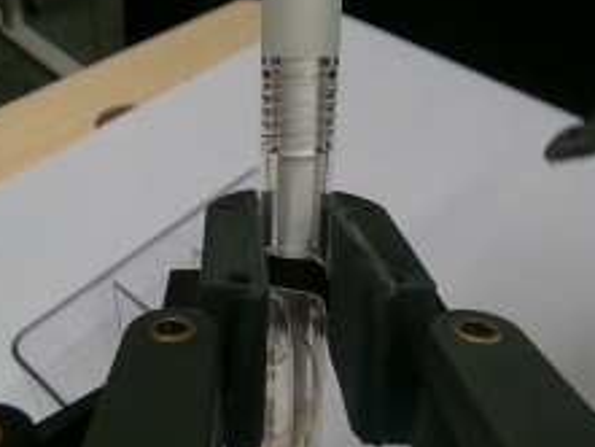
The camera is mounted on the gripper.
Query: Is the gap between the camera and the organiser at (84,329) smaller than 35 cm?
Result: Yes.
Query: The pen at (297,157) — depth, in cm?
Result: 9.4 cm, roughly.
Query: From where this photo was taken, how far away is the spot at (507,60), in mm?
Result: That's 809 mm.
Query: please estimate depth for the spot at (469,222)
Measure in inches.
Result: Close to 15.6 in.
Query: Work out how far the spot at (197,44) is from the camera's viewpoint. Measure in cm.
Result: 54.7 cm, roughly.
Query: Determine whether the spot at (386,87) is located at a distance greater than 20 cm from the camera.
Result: Yes.
